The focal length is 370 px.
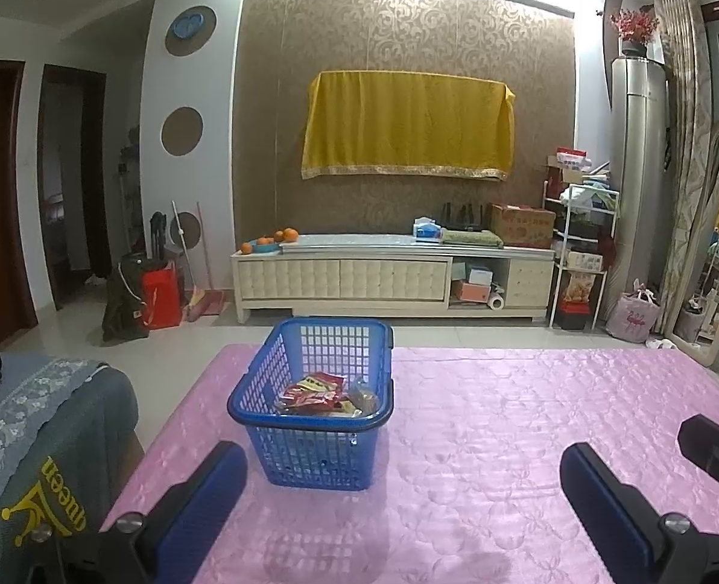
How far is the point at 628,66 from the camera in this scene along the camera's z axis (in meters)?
1.398

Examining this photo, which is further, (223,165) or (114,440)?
(223,165)

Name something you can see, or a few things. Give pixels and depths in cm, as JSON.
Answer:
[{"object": "pink quilted table", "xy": [516, 443], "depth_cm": 45.6}, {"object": "snack packets", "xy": [323, 394], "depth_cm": 44.5}]

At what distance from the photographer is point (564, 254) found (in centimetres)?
172.2

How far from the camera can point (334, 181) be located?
2.028m

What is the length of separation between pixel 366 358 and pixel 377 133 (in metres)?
1.605

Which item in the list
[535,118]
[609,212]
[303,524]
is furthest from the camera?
[535,118]

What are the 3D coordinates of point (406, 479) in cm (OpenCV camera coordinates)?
(5.4, 22.7, 40.5)

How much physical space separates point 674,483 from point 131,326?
217.9 centimetres

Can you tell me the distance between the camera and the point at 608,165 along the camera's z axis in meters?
1.758

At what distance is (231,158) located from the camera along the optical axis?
1979mm

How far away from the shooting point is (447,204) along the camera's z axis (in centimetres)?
201.0

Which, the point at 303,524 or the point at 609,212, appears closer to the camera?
the point at 303,524

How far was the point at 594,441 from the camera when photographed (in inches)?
17.08

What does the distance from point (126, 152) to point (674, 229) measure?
4.214 meters

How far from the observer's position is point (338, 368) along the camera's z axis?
1.911 feet

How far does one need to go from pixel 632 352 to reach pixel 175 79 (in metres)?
2.565

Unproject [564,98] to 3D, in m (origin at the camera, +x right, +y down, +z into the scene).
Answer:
(1.186, -1.227, 1.777)
